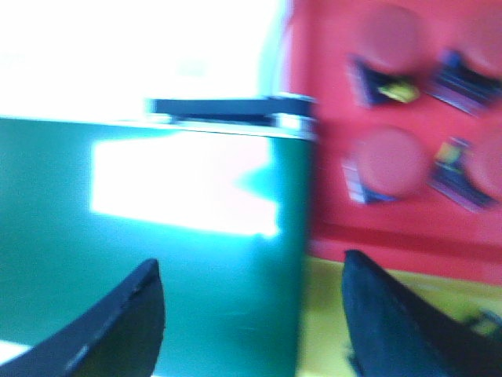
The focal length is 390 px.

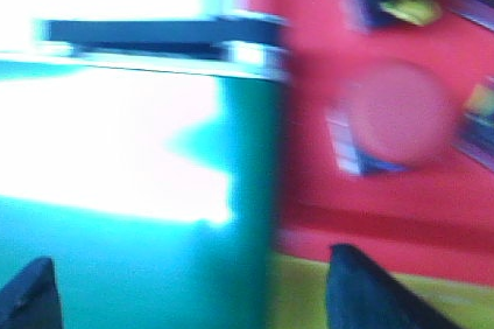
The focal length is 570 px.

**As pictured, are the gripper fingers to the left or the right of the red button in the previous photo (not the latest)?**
left

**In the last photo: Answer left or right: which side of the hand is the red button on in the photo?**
right

